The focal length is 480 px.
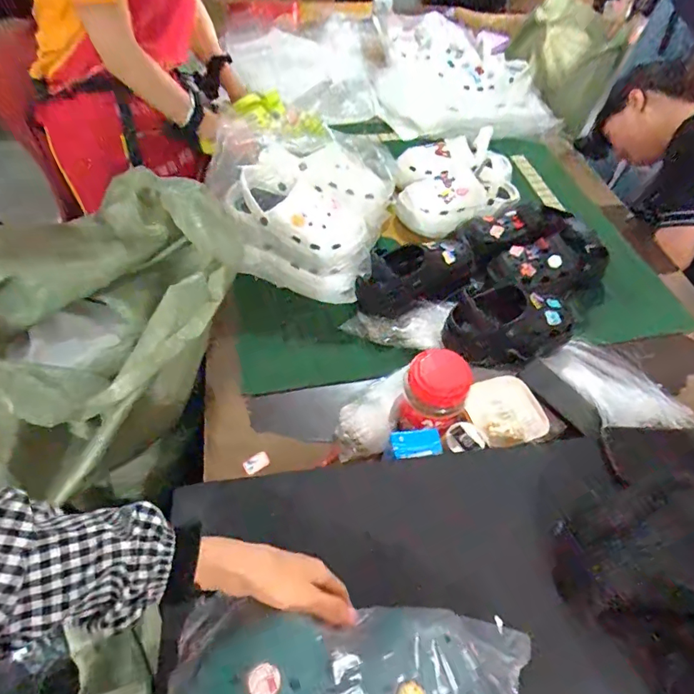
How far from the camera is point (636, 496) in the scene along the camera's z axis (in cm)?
58.5

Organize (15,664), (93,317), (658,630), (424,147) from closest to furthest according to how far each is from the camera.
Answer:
(658,630) → (15,664) → (93,317) → (424,147)

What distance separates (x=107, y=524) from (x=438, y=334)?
60.1 cm

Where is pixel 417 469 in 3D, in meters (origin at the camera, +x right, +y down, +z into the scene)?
(0.091, 0.158, 0.623)

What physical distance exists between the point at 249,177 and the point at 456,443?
1.777ft

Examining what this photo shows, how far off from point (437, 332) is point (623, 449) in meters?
0.33

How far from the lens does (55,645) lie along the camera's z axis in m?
0.58

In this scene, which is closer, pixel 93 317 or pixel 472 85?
pixel 93 317

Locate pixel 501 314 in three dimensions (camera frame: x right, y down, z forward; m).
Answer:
(0.259, -0.055, 0.810)

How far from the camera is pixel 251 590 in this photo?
15.94 inches

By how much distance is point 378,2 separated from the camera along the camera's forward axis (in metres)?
1.66

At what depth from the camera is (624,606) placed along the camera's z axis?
0.52 meters

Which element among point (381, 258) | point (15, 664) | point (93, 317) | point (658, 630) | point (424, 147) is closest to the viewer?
point (658, 630)

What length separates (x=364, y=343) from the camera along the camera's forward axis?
2.837ft

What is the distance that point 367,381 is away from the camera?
80.4 cm

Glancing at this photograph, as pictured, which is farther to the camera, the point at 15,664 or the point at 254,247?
the point at 254,247

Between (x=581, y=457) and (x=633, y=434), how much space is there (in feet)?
0.27

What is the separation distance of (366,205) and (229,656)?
2.328ft

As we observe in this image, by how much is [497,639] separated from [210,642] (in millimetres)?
265

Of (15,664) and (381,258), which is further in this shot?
(381,258)

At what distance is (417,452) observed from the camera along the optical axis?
2.072ft

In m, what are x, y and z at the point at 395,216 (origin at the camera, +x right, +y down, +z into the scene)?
(0.102, -0.273, 1.012)

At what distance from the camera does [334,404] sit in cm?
76.3
